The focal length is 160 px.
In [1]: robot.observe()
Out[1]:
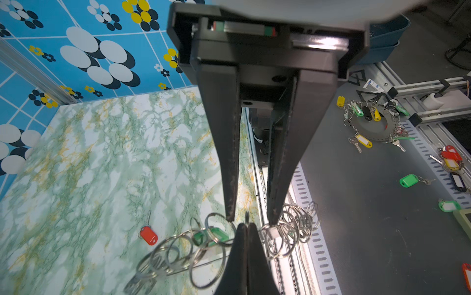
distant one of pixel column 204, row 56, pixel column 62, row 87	pixel column 62, row 87
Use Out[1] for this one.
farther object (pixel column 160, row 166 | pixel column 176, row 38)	pixel column 160, row 166
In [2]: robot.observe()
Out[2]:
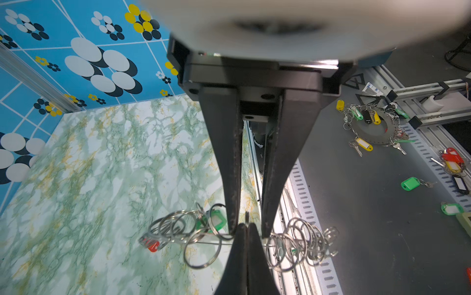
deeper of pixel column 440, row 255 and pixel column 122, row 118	pixel column 122, row 118
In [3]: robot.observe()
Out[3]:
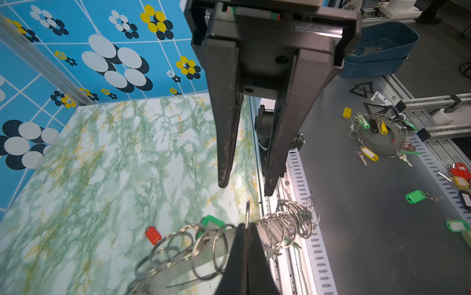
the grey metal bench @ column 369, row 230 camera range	0.383 meters
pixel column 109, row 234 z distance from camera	0.411 meters
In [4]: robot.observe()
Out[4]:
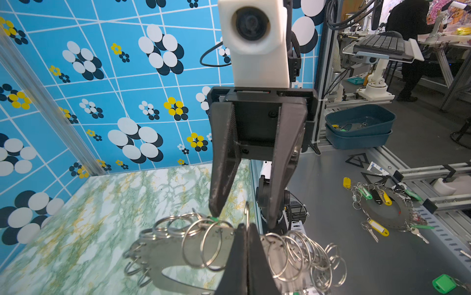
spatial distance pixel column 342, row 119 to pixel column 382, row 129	0.163 meters
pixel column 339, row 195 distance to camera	0.550 meters
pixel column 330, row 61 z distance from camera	0.572 meters
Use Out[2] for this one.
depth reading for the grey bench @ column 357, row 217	0.390 meters
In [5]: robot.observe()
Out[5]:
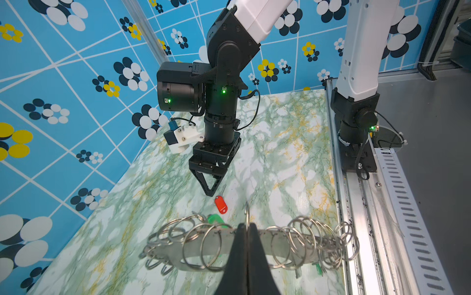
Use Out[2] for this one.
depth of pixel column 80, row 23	0.495 meters
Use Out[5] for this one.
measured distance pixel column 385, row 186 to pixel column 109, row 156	0.836 meters
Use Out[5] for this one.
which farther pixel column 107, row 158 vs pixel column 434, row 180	pixel column 107, row 158
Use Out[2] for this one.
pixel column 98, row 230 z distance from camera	0.414 meters
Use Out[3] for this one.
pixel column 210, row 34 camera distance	0.088 meters
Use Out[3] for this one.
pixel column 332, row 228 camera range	0.389 meters
